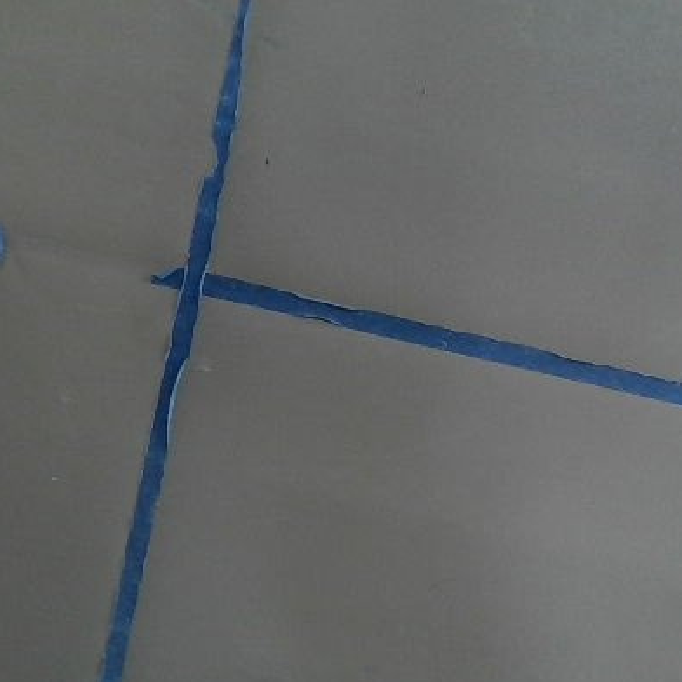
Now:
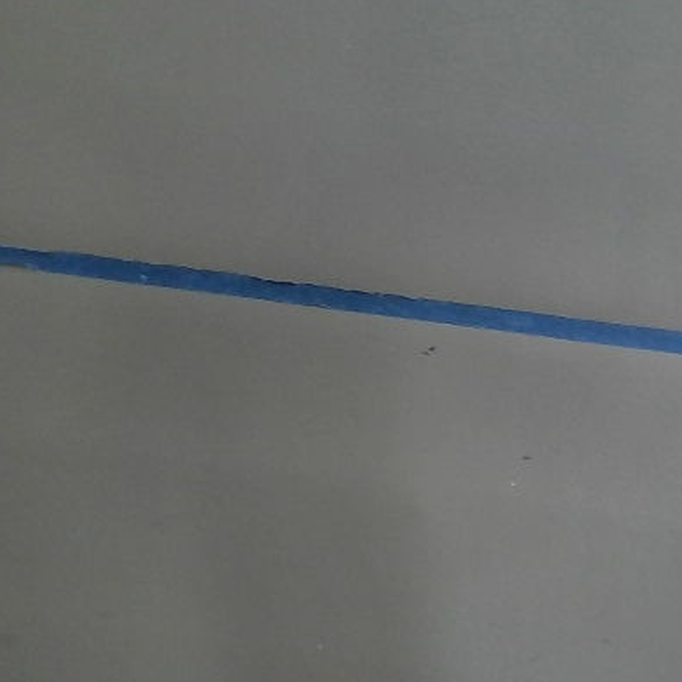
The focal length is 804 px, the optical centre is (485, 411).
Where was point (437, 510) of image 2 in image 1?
out of view
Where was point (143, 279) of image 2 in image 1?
[443, 345]
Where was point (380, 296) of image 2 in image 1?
[677, 385]
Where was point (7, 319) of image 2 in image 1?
[305, 371]
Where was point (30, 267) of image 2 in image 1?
[333, 322]
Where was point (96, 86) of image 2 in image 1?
[418, 148]
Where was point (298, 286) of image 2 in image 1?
[596, 367]
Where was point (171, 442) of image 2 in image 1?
[452, 509]
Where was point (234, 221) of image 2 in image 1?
[539, 297]
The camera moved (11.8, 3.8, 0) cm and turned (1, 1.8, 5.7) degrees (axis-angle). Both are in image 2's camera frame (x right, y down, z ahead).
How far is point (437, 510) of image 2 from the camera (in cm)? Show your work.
In image 1: out of view, so can't triangulate
Depth: about 36.1 cm
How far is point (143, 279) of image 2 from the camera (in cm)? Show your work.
In image 1: (443, 345)
Lens distortion: small
Without the rotation = (443, 345) rotated by (-1, -1.8, -5.7) degrees = (412, 365)
Parallax in x = 412 - 143 = 269 px
Pixels from centre = 412 - 485 = -73 px
Depth = (focal length * move right - pixels from centre * move ahead) / parallax = (804 * 11.8 - (-73) * 0) / 269 = (9487.2 - 0) / 269 = 9487.2 / 269 = 35.3 cm
